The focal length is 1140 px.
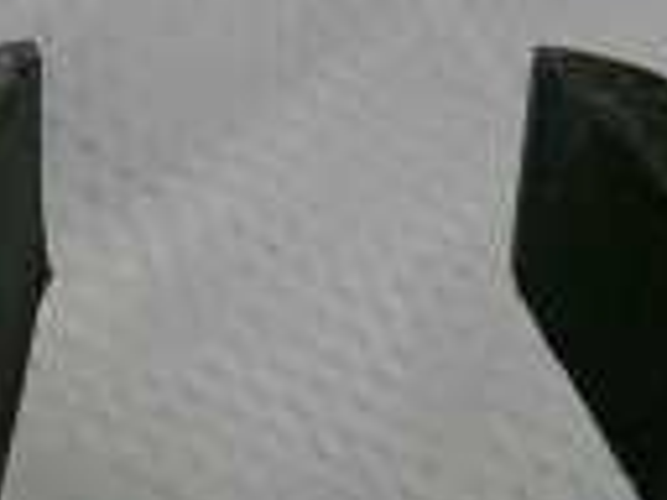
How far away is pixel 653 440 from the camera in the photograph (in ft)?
0.29

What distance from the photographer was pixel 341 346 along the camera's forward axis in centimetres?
19.5

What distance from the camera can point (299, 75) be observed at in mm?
211

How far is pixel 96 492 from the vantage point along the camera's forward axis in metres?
0.17

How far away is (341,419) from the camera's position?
19.0 cm

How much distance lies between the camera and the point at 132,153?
190mm

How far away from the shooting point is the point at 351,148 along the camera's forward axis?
0.689 feet

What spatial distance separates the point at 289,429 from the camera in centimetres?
18.5

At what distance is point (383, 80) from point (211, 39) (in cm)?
3.5

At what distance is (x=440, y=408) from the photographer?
19.9 cm

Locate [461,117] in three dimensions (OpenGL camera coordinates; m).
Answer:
(0.024, 0.026, -0.224)

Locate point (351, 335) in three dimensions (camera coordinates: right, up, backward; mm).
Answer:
(2, -14, -196)

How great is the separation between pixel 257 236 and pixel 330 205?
1.6 centimetres

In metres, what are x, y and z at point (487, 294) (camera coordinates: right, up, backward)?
(0.027, -0.007, -0.212)

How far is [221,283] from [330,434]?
0.03m

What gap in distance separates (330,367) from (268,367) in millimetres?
11
